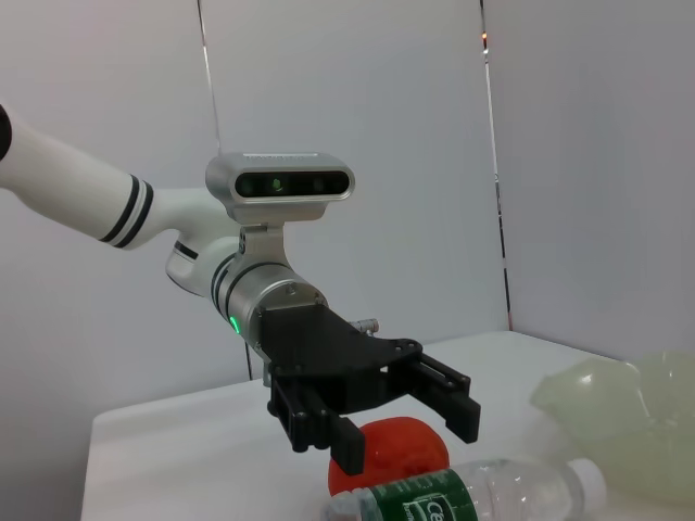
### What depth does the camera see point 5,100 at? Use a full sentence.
In camera coordinates, point 5,100 has a depth of 0.801 m.

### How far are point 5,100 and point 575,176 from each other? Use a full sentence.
distance from point 5,100 to point 575,176 is roughly 0.704 m

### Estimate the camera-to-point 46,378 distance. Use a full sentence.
The estimated depth of point 46,378 from the camera is 0.833 m.

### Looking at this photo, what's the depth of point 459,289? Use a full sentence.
The camera is separated from point 459,289 by 1.010 m.

